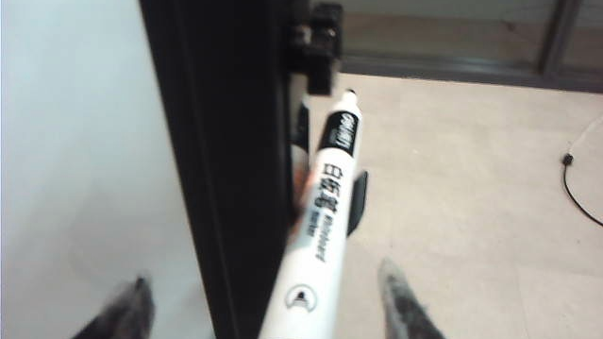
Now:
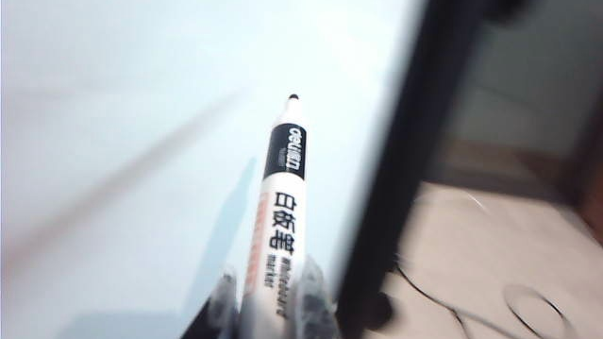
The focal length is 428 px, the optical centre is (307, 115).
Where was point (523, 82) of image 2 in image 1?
out of view
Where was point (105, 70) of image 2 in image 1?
out of view
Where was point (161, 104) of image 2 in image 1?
out of view
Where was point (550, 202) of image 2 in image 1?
out of view
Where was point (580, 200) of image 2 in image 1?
out of view
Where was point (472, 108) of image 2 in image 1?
out of view
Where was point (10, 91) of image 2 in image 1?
out of view
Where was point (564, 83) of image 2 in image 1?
out of view
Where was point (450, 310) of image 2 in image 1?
out of view
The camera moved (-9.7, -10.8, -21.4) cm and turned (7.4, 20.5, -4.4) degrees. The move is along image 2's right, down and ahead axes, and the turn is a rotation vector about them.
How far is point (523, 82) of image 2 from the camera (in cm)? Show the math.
Same point in image 1: out of view, so can't triangulate
Depth ≈ 209.1 cm
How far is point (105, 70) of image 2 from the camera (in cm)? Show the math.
Same point in image 1: out of view, so can't triangulate
Depth ≈ 23.6 cm
